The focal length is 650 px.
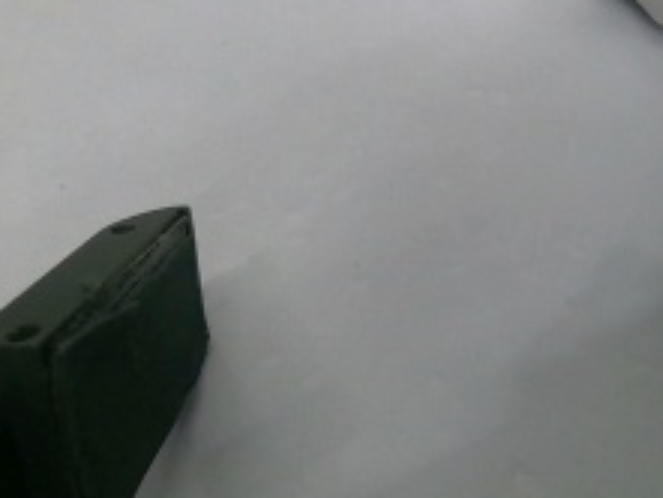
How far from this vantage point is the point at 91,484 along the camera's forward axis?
0.229 ft

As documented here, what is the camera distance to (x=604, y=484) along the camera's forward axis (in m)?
0.090

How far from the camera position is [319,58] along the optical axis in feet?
0.421

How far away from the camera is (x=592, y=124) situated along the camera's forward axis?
4.58 inches

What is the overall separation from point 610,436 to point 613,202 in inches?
1.60

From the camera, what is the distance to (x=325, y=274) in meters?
0.109

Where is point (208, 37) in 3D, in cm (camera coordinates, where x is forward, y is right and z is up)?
(13.2, -2.4, 4.2)

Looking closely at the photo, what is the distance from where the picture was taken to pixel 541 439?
0.094 meters

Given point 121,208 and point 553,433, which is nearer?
point 553,433

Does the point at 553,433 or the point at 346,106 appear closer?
the point at 553,433

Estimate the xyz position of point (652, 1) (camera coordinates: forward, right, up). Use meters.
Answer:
(0.117, 0.061, 0.048)

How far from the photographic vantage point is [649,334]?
99mm

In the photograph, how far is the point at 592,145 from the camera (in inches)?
4.51

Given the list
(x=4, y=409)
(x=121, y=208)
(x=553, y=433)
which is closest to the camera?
(x=4, y=409)

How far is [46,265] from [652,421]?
99 millimetres

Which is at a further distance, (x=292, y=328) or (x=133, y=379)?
(x=292, y=328)

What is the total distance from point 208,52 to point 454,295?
2.70 inches

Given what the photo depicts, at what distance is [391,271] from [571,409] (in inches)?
1.42

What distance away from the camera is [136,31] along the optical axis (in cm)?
13.5

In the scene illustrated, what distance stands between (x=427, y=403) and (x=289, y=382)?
21 millimetres

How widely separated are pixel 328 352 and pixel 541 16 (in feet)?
0.266

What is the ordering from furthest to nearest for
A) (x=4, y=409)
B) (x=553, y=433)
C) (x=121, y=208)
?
(x=121, y=208) → (x=553, y=433) → (x=4, y=409)

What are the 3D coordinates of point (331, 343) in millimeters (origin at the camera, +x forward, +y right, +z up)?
(104, 0, -15)
